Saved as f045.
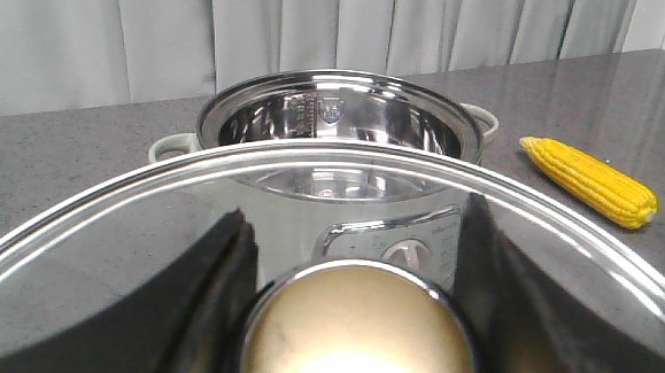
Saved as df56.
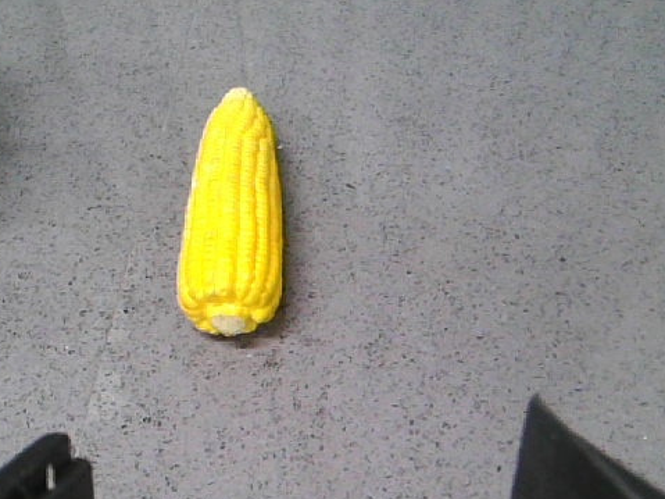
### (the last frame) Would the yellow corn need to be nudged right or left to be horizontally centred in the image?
right

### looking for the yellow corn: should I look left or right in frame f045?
right

